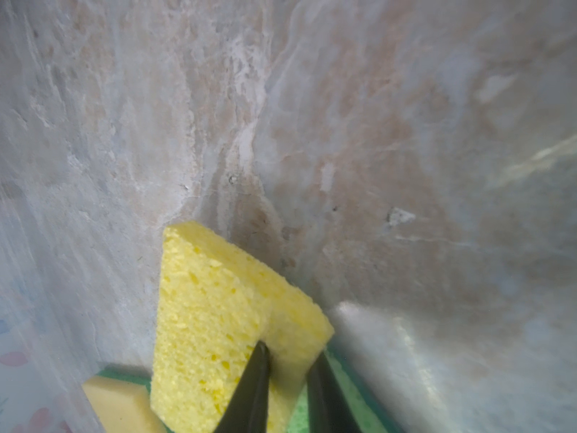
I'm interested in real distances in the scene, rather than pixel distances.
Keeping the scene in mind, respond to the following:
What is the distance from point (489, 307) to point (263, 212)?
92 millimetres

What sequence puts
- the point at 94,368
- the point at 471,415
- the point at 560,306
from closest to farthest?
the point at 560,306 → the point at 471,415 → the point at 94,368

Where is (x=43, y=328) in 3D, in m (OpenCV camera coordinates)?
(-0.364, 0.156, 0.358)

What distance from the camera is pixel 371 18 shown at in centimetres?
7.5

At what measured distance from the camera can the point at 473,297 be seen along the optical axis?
84 mm

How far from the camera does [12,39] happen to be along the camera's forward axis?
17.2cm

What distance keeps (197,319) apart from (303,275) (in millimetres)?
49

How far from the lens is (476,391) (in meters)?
0.092

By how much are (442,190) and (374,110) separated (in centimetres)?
3.3

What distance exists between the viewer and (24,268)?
0.314 metres

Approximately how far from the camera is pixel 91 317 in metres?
0.255

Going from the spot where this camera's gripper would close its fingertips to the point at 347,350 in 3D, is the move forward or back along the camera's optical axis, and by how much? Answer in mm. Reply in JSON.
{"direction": "forward", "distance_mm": 21}

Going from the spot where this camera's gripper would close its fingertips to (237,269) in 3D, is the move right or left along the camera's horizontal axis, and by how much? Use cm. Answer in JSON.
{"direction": "left", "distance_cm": 1.8}

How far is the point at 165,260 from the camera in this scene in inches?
4.06

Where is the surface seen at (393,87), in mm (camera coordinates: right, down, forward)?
(34, -38, 78)

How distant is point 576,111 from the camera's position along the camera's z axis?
0.202 ft

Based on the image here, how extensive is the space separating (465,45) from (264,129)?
7.0 centimetres

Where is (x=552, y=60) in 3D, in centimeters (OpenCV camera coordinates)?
(6.6, -3.6, 6.1)

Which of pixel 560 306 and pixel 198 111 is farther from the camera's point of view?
pixel 198 111

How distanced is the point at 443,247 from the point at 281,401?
0.256 feet

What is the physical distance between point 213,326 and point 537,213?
11.4cm

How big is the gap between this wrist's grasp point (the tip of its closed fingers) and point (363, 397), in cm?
5.5

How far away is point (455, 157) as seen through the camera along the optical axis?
75mm

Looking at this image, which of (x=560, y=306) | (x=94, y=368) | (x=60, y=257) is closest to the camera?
(x=560, y=306)

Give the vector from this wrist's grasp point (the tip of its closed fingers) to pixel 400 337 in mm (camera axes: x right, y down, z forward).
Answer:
(48, -3, 7)

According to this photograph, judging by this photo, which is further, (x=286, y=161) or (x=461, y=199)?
(x=286, y=161)

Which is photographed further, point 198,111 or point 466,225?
point 198,111
